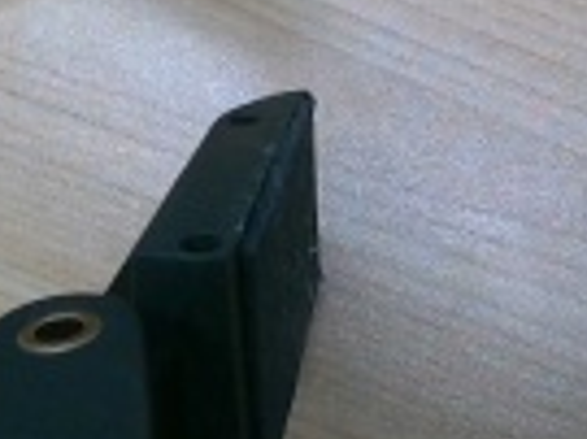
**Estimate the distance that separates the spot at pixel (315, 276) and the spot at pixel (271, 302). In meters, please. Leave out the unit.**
0.033

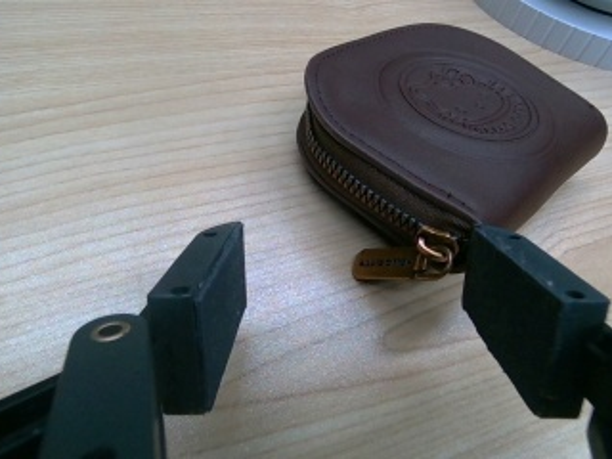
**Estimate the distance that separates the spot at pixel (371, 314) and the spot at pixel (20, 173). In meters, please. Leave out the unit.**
0.124

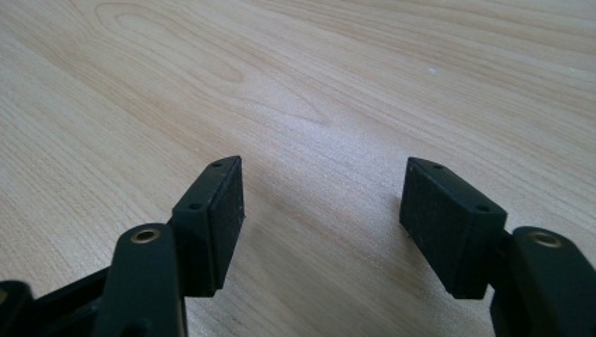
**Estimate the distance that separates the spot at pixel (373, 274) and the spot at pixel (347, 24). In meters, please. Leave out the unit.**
0.122

